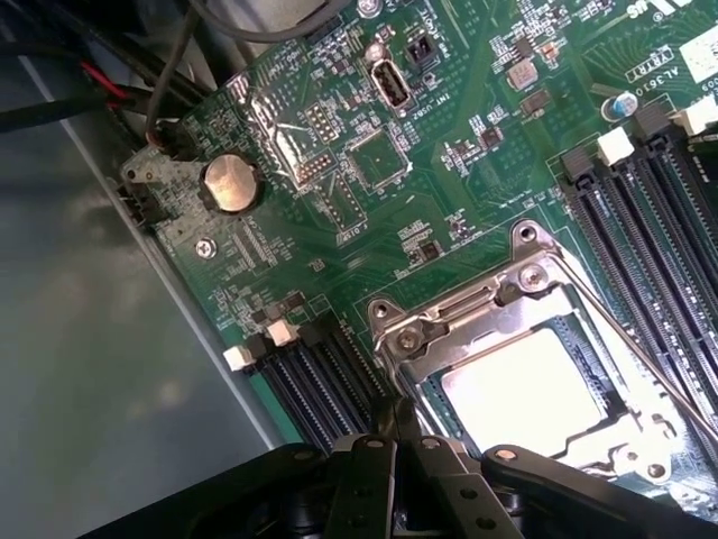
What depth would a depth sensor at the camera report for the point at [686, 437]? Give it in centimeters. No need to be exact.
About 15 cm.

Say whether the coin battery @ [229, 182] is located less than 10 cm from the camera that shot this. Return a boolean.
False

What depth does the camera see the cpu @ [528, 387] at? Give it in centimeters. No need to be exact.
Roughly 15 cm from the viewpoint.

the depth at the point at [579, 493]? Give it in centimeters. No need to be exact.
Looks like 8 cm.

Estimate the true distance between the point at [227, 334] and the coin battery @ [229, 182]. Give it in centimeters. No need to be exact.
Approximately 6 cm.

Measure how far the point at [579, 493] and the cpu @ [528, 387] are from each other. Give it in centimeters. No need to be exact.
I get 6 cm.

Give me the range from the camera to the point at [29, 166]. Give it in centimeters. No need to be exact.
I'd estimate 14 cm.

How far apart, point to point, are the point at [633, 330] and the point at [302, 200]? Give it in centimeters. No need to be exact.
My estimate is 12 cm.

